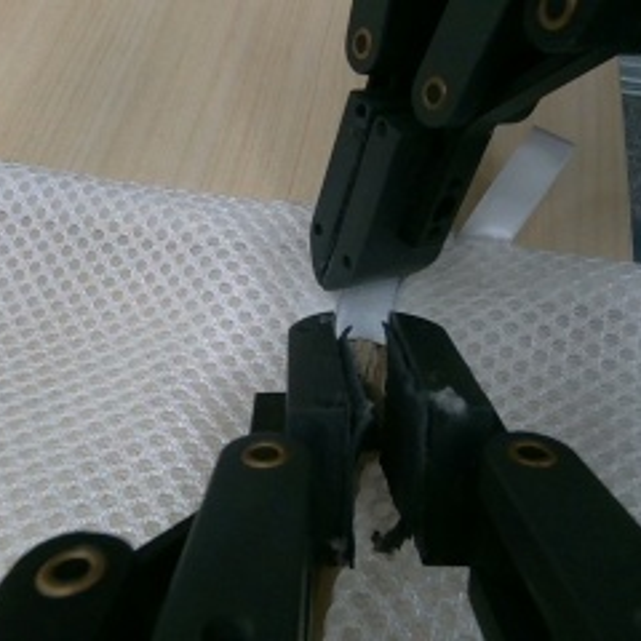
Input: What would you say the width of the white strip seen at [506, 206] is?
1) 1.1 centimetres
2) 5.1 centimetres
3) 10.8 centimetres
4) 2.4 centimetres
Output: 1) 1.1 centimetres
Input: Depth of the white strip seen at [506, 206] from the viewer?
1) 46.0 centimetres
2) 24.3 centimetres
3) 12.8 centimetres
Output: 3) 12.8 centimetres
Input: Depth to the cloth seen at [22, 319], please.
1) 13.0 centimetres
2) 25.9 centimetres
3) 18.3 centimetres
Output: 1) 13.0 centimetres
